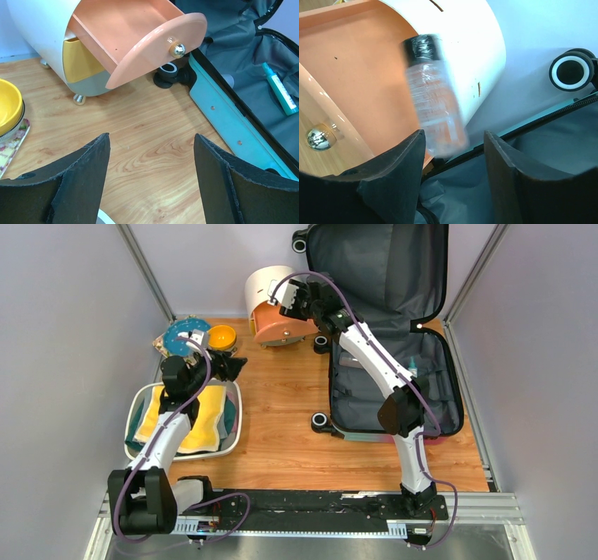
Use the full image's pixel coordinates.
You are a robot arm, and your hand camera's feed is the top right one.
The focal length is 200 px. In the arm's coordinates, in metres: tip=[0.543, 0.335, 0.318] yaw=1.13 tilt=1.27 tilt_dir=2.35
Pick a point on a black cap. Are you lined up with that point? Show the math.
Black cap: pixel (421, 48)
Spot straight below the gripper: (378, 143)
Offset right in the image ≈ -0.010 m (measured in the arm's xy plane; from this camera angle, the point appears right of the landing spot)
Offset up in the image ≈ 0.076 m
Image right, in the arm's axes = (cos(yaw), sin(yaw)) = (cos(1.13), sin(1.13)) = (0.427, 0.904)
Image up, in the arm's axes = (-sin(yaw), cos(yaw)) = (-0.904, 0.427)
Move = offset right * image right + offset up * image up = -0.010 * (0.427, 0.904) + 0.076 * (-0.904, 0.427) = (-0.073, 0.023) m
Target = tip + move = (0.543, 0.335) + (-0.073, 0.023) = (0.470, 0.358) m
Distance to move = sqrt((-0.073)^2 + 0.023^2) = 0.077 m
Lined up (within 0.02 m)? 0.077 >= 0.02, so no
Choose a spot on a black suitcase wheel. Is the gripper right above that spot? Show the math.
Black suitcase wheel: pixel (572, 71)
Spot straight below the gripper: (378, 143)
Offset right in the image ≈ 0.182 m
Offset up in the image ≈ 0.096 m
Image right, in the arm's axes = (cos(yaw), sin(yaw)) = (cos(1.13), sin(1.13)) = (0.427, 0.904)
Image up, in the arm's axes = (-sin(yaw), cos(yaw)) = (-0.904, 0.427)
Move = offset right * image right + offset up * image up = 0.182 * (0.427, 0.904) + 0.096 * (-0.904, 0.427) = (-0.009, 0.206) m
Target = tip + move = (0.543, 0.335) + (-0.009, 0.206) = (0.534, 0.541) m
Distance to move = sqrt((-0.009)^2 + 0.206^2) = 0.206 m
Lined up (within 0.02 m)? 0.206 >= 0.02, so no
